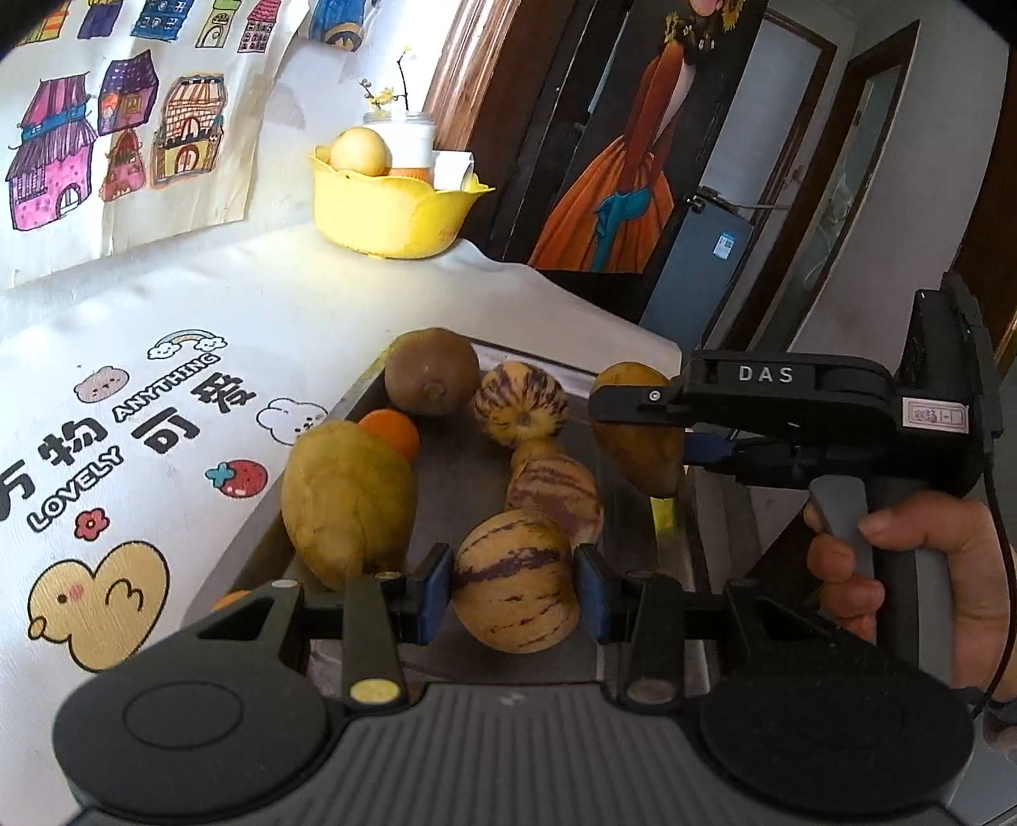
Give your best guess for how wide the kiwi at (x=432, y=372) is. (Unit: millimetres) Maybe 54 mm.
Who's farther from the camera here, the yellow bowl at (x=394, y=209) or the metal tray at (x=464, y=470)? The more distant is the yellow bowl.
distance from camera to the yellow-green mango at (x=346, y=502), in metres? Estimated at 0.15 m.
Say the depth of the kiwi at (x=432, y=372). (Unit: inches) Looks like 10 in.
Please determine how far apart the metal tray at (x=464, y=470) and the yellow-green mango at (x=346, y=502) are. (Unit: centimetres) Around 10 cm, point to point.
